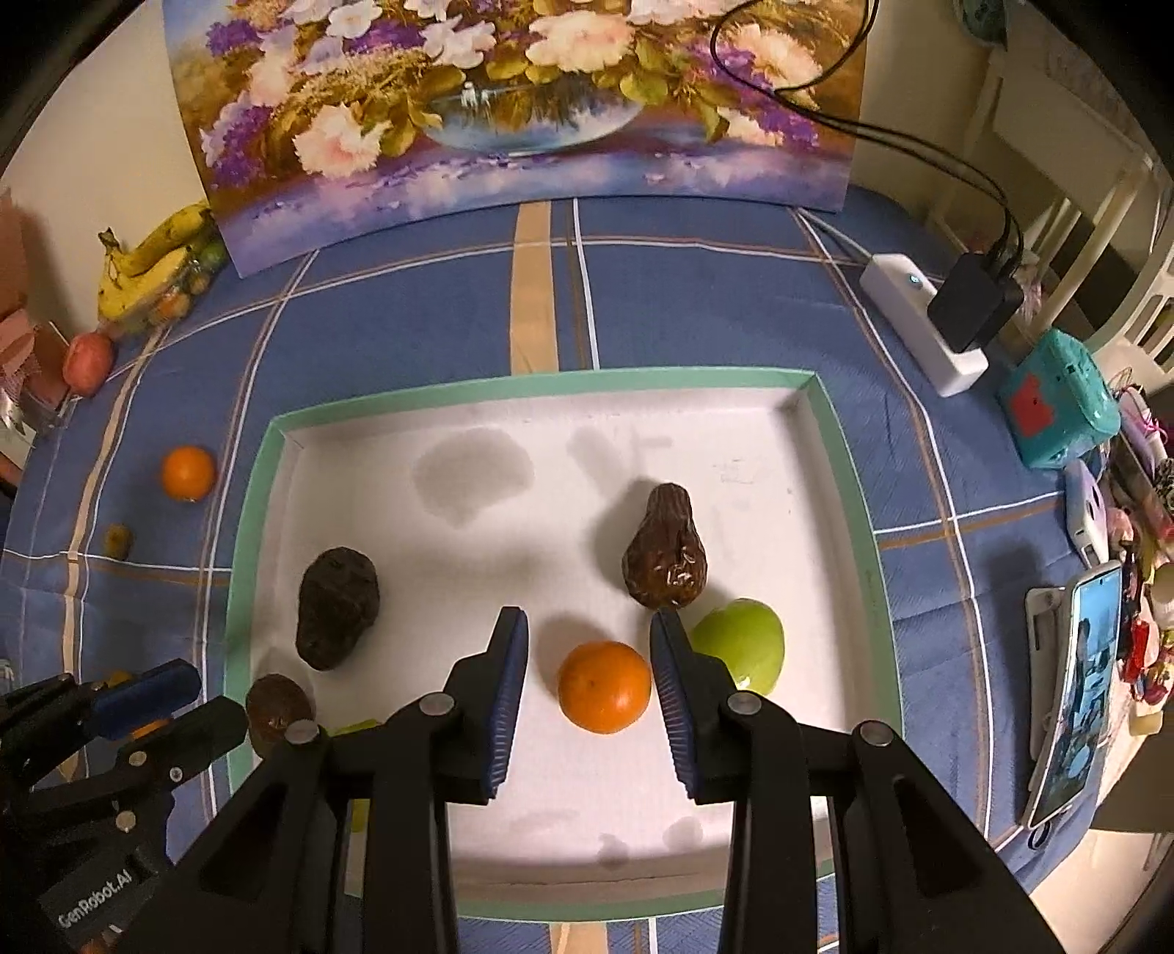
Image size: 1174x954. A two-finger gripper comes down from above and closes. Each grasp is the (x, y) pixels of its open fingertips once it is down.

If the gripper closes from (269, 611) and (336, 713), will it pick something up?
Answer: No

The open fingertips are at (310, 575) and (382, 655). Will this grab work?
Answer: Yes

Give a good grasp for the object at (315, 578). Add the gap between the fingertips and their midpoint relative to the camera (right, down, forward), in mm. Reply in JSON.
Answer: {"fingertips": [[283, 641], [413, 578]], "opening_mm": 79, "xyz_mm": [-111, 50, 181]}

